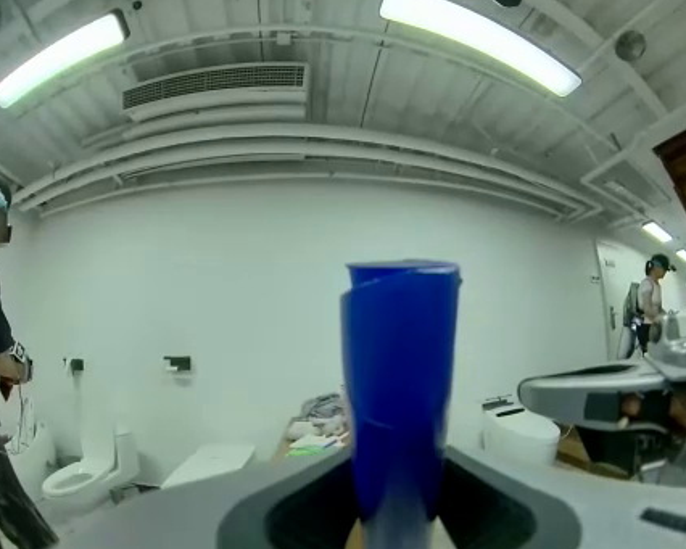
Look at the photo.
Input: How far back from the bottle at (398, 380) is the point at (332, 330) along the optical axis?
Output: 5.3 ft.
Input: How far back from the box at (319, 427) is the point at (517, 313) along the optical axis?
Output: 2.2 ft.
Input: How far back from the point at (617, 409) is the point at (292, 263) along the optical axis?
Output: 5.7 ft.
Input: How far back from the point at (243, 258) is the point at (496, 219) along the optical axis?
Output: 1.0 ft.
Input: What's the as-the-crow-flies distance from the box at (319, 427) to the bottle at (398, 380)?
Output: 4.4 ft.
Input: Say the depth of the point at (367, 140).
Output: 5.3 ft.
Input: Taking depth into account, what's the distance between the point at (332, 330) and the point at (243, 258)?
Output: 2.7 ft.
